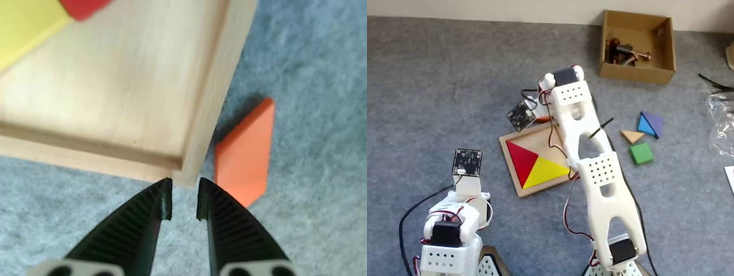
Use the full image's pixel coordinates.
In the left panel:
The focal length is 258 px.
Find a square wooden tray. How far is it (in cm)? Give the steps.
Position in the image: (114, 109)
Edges: (20, 59), (226, 94)
Size in pixels = sqrt((226 - 20)**2 + (94 - 59)**2) = 209 px
Real size ~ 8.4 cm
Distance from the camera = focal length * real size / size in pixels = 258 * 8.4 / 209 = 10.4 cm
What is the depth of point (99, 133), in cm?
11.9
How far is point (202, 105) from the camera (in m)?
0.114
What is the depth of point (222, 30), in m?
0.101
